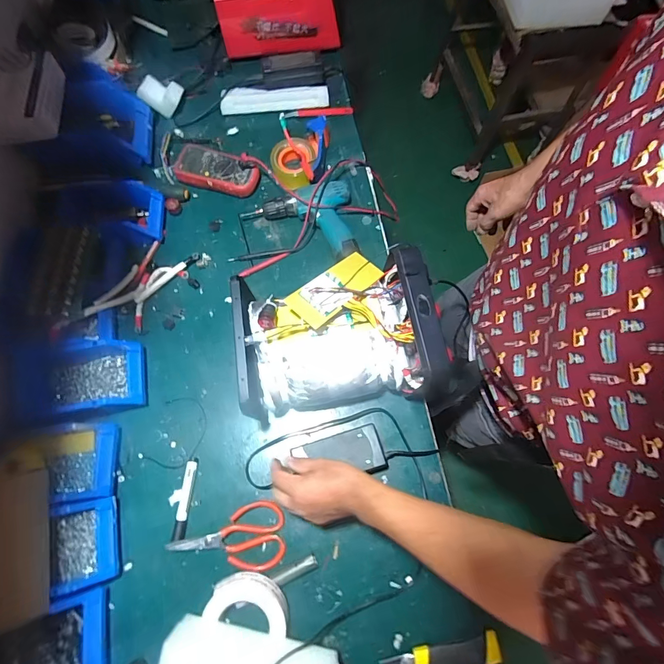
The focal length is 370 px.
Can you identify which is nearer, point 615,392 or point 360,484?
point 615,392

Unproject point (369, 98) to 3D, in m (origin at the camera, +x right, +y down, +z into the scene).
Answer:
(0.207, -1.290, 2.049)

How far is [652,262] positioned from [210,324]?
670 mm

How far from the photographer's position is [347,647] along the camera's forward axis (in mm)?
554

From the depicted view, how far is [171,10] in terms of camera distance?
3.427ft

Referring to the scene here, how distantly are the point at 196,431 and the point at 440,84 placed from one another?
7.194 feet

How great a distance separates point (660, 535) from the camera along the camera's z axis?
0.633 feet

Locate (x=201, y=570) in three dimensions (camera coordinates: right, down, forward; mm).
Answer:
(-207, 378, 586)

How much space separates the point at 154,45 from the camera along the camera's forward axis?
3.210ft

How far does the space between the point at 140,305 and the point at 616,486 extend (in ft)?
2.477

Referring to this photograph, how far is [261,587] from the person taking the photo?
1.797ft

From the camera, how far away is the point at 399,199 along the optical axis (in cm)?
170.6

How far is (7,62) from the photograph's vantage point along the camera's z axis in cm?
72.2

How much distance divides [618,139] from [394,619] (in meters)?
0.660

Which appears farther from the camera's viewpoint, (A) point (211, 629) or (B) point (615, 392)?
(A) point (211, 629)

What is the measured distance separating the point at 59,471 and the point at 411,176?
5.728 ft

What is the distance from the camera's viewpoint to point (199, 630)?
0.515 meters

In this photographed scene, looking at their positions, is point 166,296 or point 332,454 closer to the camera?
point 332,454

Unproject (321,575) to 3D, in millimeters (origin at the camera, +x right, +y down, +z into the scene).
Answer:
(-17, 387, 589)

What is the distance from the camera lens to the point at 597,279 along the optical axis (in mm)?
238

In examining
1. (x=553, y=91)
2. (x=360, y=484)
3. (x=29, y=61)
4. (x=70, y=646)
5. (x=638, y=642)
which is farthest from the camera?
(x=553, y=91)

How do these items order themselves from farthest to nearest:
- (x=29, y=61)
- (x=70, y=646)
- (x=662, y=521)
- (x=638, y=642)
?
1. (x=29, y=61)
2. (x=70, y=646)
3. (x=638, y=642)
4. (x=662, y=521)

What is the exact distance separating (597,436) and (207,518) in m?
0.572
